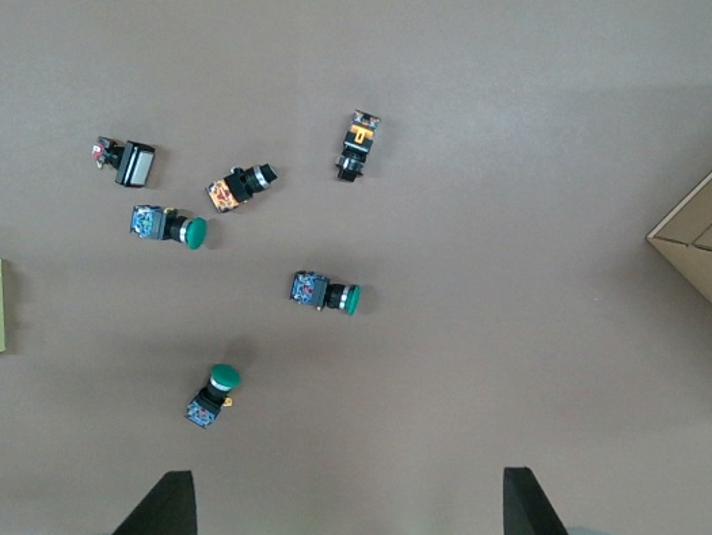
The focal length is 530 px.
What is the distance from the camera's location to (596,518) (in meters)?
0.67

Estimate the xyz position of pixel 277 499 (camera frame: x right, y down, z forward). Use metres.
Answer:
(-0.105, 0.310, 0.696)

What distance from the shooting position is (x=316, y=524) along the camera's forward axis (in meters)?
0.70

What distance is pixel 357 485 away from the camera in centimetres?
68.5

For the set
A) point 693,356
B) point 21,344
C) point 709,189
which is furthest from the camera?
point 21,344

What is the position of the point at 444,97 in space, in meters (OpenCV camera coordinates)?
(0.100, -0.192, 0.594)

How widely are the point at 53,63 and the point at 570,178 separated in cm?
60.5

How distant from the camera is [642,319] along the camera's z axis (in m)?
0.62

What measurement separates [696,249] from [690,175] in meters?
0.13

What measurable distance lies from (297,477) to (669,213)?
567mm

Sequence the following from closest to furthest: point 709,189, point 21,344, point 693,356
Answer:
point 709,189, point 693,356, point 21,344

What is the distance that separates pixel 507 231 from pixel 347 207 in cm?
19.1

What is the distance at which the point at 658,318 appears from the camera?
618 mm

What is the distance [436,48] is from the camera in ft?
1.92

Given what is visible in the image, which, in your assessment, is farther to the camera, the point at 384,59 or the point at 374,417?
the point at 374,417

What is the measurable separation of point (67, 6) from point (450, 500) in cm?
75.1

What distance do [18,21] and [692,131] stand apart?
770 mm

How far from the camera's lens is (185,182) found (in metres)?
0.63

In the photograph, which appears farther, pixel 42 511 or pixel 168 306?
pixel 42 511

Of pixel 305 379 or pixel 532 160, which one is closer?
pixel 532 160

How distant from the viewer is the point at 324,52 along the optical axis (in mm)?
595

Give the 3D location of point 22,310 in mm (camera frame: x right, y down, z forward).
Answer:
(-418, 54, 675)

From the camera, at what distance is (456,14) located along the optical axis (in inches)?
22.76
